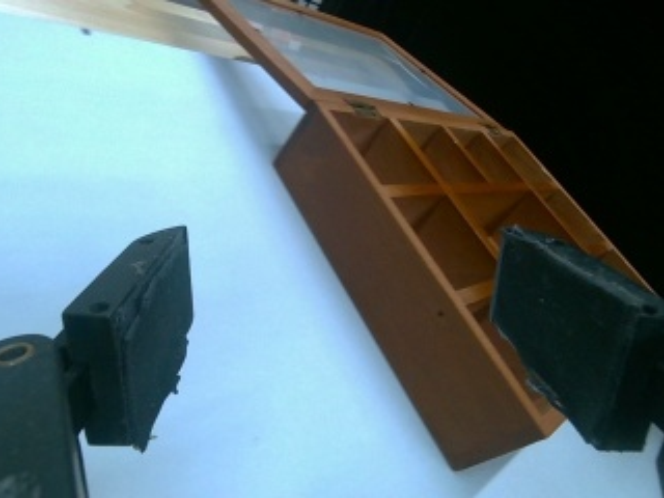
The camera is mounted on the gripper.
Q: Depth estimate for the box @ (397, 281), please. In inches, please. Just the number.
A: 8.8
Q: Can you estimate how far the spot at pixel (662, 339) is from the spot at pixel (650, 380) (inches)? Just the number.
A: 0.3
